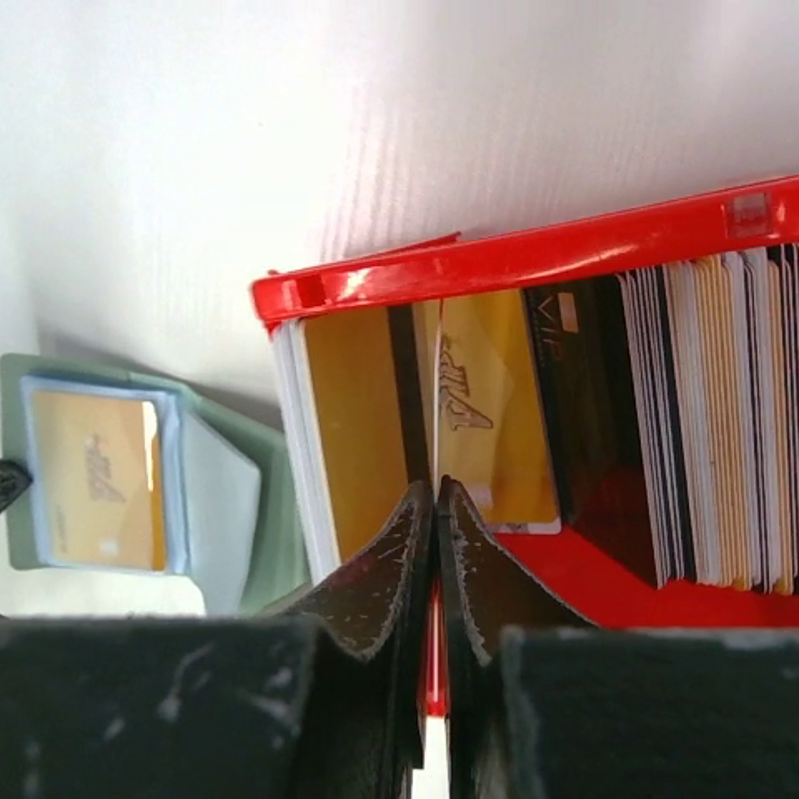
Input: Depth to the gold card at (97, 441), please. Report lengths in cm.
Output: Approx. 28 centimeters
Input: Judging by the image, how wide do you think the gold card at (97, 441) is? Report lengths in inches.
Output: Approx. 2 inches
